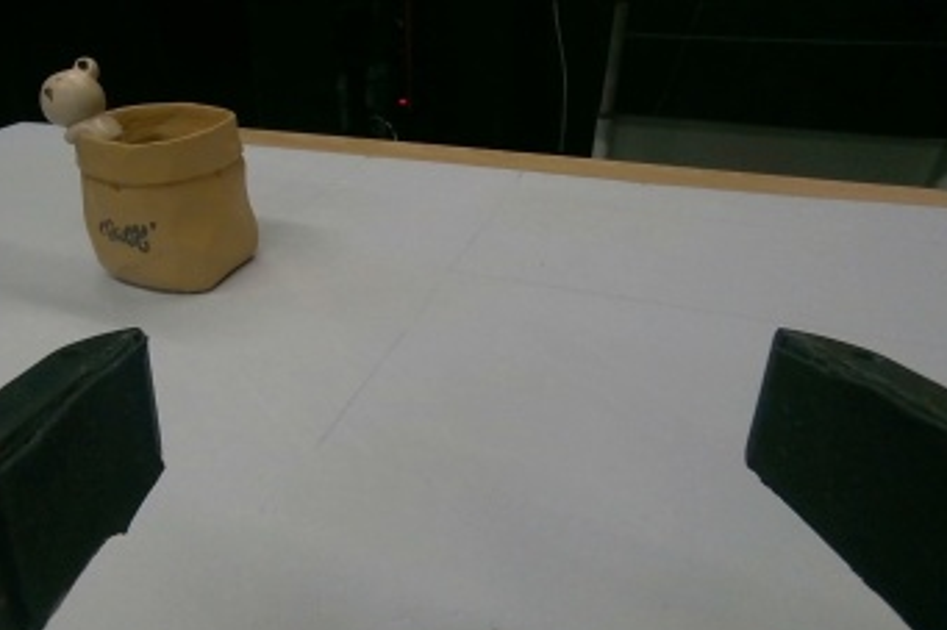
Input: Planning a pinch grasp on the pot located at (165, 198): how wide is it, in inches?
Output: 3.1 in
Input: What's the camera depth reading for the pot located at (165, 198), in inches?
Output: 10.7 in
